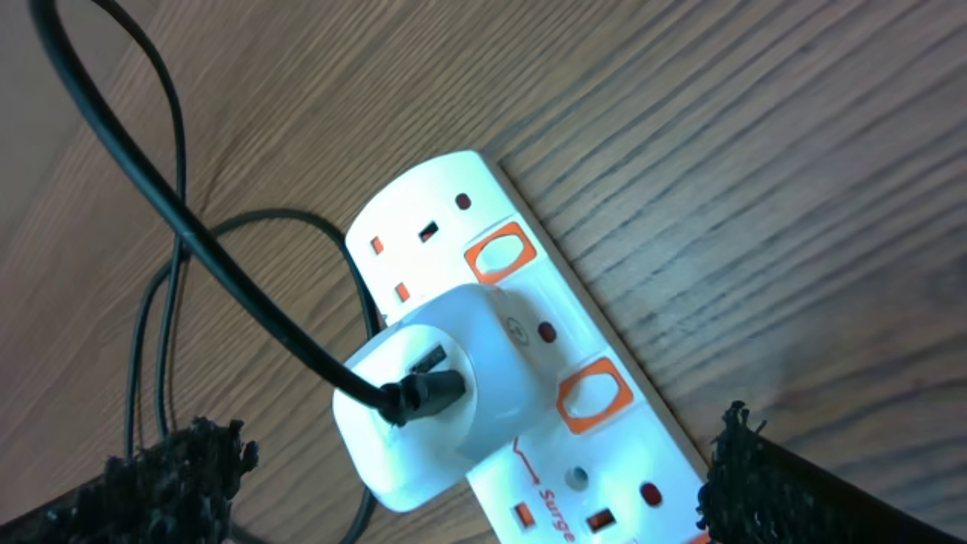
**Question:** the orange switch broader than 0.01 m
**Answer:** yes

**Question:** Quick check: how far is the orange switch near (593, 396) from the white adapter near (506, 386)? Use m.
**Answer:** 0.036 m

**Question:** Which is farther out, the orange switch or the white adapter?
**Answer:** the orange switch

